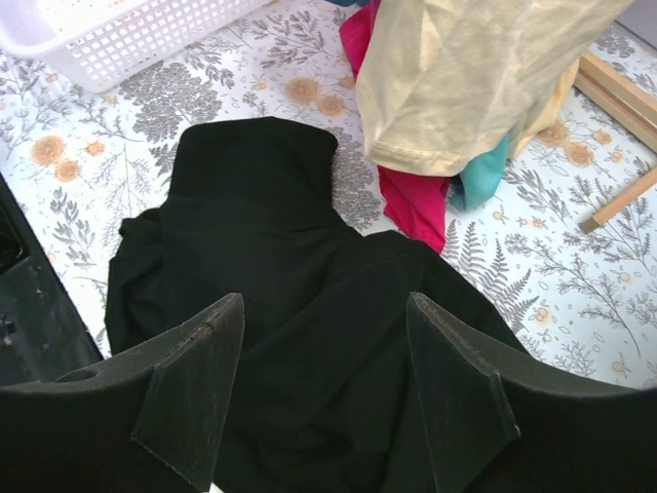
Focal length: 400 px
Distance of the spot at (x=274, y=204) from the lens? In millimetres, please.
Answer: 384 mm
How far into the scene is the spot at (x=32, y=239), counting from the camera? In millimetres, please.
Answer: 429 mm
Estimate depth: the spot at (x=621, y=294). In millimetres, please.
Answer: 390 mm
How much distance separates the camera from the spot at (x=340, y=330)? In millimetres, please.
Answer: 300 mm
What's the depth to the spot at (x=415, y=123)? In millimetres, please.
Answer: 239 mm
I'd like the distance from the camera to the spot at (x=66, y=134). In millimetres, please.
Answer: 469 mm
